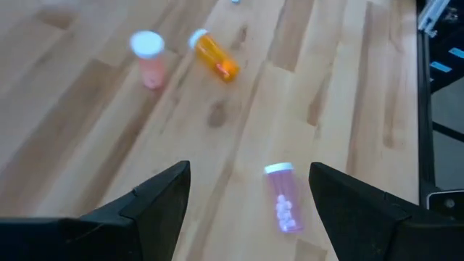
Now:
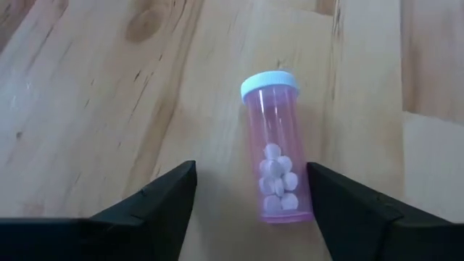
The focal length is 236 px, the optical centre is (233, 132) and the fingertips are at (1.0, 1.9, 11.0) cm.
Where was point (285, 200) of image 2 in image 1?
[289, 222]
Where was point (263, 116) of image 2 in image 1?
[279, 185]
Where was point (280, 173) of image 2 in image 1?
[286, 209]
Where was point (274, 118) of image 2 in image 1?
[282, 184]
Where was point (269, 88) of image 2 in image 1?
[279, 171]
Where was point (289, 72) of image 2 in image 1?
[290, 161]
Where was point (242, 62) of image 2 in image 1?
[267, 150]
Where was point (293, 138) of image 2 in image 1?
[291, 192]
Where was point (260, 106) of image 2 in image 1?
[276, 179]
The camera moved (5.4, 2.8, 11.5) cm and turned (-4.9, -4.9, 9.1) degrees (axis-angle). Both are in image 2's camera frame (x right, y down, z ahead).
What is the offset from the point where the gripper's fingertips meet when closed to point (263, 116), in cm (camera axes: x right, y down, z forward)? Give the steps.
Same point in image 1: (279, 185)
Lens distortion: small
Without the rotation = (279, 185) rotated by (4.9, 4.9, -9.1) degrees = (306, 156)
Shift in x = 306 - 263 = 43 px
Pixels from centre = 306 - 233 = 73 px
Depth = (focal length × move right - pixels from centre × move ahead) / shift = (236 × 5.4 - 73 × 11.5) / 43 = (1274.4 - 839.5) / 43 = 434.9 / 43 = 10.1 cm
Right of the camera = (x - centre x) × depth / focal length = (263 - 233) × 10.1 / 236 = 1.3 cm
Down from the camera = (y - centre y) × depth / focal length = (116 - 132) × 10.1 / 236 = -0.7 cm
From the fingertips = (right, down, depth) - fingertips = (1.3, -0.7, 10.1) - (1.0, 1.9, 11.0) = (0.3, -2.6, -0.9) cm
Between the fingers? no
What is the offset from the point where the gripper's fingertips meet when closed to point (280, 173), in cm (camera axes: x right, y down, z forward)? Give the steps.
Same point in image 1: (286, 209)
Lens distortion: small
Without the rotation = (286, 209) rotated by (4.9, 4.9, -9.1) degrees = (316, 178)
Shift in x = 316 - 280 = 36 px
Pixels from centre = 316 - 233 = 83 px
Depth = (focal length × move right - pixels from centre × move ahead) / shift = (236 × 5.4 - 83 × 11.5) / 36 = (1274.4 - 954.5) / 36 = 319.9 / 36 = 8.9 cm
Right of the camera = (x - centre x) × depth / focal length = (280 - 233) × 8.9 / 236 = 1.8 cm
Down from the camera = (y - centre y) × depth / focal length = (173 - 132) × 8.9 / 236 = 1.5 cm
From the fingertips = (right, down, depth) - fingertips = (1.8, 1.5, 8.9) - (1.0, 1.9, 11.0) = (0.8, -0.4, -2.1) cm
Between the fingers? maybe
